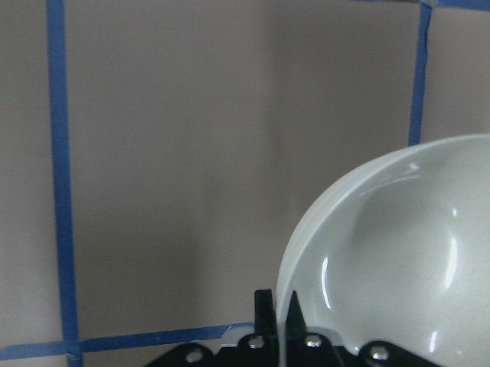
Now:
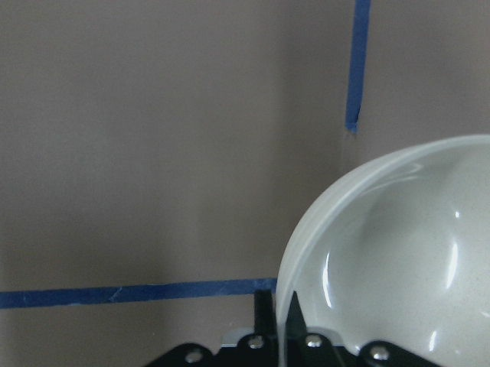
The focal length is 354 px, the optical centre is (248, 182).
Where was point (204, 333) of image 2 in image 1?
hidden
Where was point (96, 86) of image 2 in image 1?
[207, 165]
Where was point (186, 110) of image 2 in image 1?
[274, 180]
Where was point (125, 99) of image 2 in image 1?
[228, 175]
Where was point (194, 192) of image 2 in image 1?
[279, 243]
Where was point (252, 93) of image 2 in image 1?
[324, 164]
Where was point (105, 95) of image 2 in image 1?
[213, 172]
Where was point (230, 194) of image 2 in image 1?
hidden
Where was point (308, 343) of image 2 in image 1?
on the gripper
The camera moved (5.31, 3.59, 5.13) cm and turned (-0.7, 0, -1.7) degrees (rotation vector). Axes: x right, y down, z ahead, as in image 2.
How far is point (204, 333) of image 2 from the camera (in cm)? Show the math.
Same point in image 1: hidden, so can't triangulate
Estimated depth ≈ 21.9 cm
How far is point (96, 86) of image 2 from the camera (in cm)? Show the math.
Same point in image 1: (207, 165)
Lens distortion: small
Without the rotation = (207, 165) rotated by (0.7, 0, 1.7) degrees = (208, 159)
Parallax in x = 208 - 96 = 112 px
Pixels from centre = 208 - 248 = -40 px
Depth = (focal length * move right - pixels from centre * move ahead) / parallax = (354 * 5.31 - (-40) * 5.13) / 112 = (1879.74 - (-205.2)) / 112 = 2084.94 / 112 = 18.6 cm
